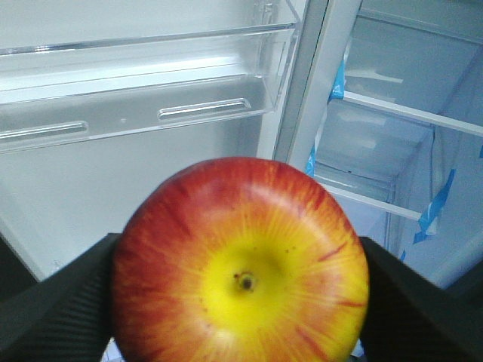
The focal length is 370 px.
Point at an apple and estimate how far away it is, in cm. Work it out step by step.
Location: (239, 264)
Opposite edges: (115, 259), (365, 259)
Size in pixels = 365 - 115 = 250 px
Actual size: about 6.5 cm
Depth = focal length * actual size / size in pixels = 370 * 6.5 / 250 = 9.6 cm
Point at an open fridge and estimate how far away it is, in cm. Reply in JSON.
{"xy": [392, 151], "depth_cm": 107.2}
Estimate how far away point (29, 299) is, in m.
0.079
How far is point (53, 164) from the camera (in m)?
0.399
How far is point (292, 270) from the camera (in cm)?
9.3
